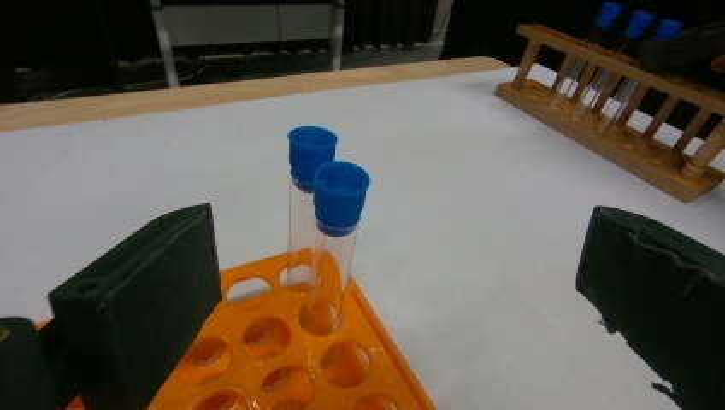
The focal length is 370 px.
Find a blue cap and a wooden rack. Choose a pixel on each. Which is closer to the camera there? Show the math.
Blue cap: at (341, 176), depth ≈ 11.3 cm
Wooden rack: at (677, 173), depth ≈ 34.6 cm
Compare the depths: 11.3 < 34.6
Closer: blue cap
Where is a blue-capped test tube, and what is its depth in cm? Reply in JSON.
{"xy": [597, 35], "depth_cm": 37.8}
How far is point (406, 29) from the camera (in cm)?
246.4
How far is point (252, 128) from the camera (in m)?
0.349
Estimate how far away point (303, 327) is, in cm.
14.8
